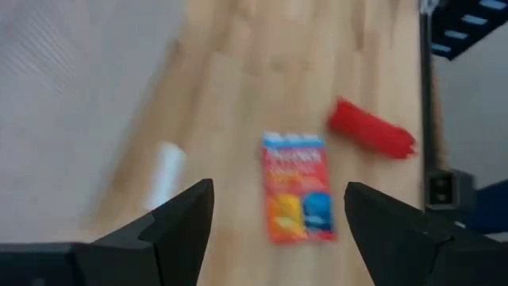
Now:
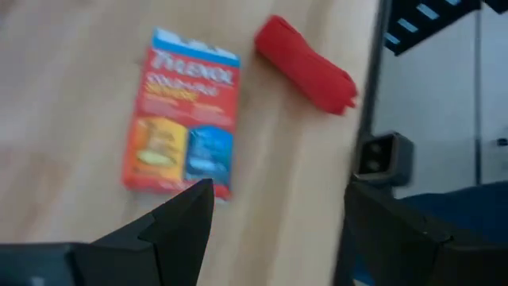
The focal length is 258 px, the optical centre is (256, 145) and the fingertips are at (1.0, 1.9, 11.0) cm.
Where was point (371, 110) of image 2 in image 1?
[432, 152]
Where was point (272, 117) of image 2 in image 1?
[352, 174]
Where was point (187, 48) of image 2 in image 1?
[286, 142]
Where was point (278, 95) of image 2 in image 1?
[352, 156]
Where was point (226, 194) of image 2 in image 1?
[332, 237]
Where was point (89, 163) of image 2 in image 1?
[245, 230]
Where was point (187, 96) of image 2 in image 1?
[294, 175]
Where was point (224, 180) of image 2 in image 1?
[329, 228]
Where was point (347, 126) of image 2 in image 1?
[413, 169]
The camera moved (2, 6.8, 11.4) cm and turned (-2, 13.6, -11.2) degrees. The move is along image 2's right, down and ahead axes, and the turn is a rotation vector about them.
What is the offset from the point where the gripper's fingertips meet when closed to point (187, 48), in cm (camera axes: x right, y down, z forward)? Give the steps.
Same point in image 1: (286, 142)
Lens distortion: small
With the camera's turn undone = (286, 142) rotated by (2, -13.6, 11.2) degrees = (226, 133)
Shift in y = 133 - 48 = 85 px
Pixels from centre = 133 - 145 = -12 px
Depth = (focal length · move down - pixels from centre · move ahead) / shift = (258 · 6.8 - (-12) · 11.4) / 85 = (1754.4 - (-136.8)) / 85 = 1891.2 / 85 = 22.2 cm
Right of the camera = (x - centre x) · depth / focal length = (187 - 256) · 22.2 / 258 = -5.9 cm
Down from the camera = (y - centre y) · depth / focal length = (48 - 145) · 22.2 / 258 = -8.3 cm
Offset = (right, down, depth) - fingertips = (-5.9, -8.3, 22.2) - (1.0, 1.9, 11.0) = (-6.9, -10.2, 11.2) cm
Between the fingers? no
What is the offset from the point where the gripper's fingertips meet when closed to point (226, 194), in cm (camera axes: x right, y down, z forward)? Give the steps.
Same point in image 1: (332, 237)
Lens distortion: small
With the camera's turn undone = (332, 237) rotated by (2, -13.6, 11.2) degrees = (251, 231)
Shift in y = 231 - 194 = 37 px
Pixels from centre = 231 - 145 = 86 px
Depth = (focal length · move down - pixels from centre · move ahead) / shift = (258 · 6.8 - 86 · 11.4) / 37 = (1754.4 - 980.4) / 37 = 774 / 37 = 20.9 cm
Right of the camera = (x - centre x) · depth / focal length = (226 - 256) · 20.9 / 258 = -2.4 cm
Down from the camera = (y - centre y) · depth / focal length = (194 - 145) · 20.9 / 258 = 4.0 cm
Offset = (right, down, depth) - fingertips = (-2.4, 4.0, 20.9) - (1.0, 1.9, 11.0) = (-3.4, 2.1, 9.9) cm
Between the fingers? no
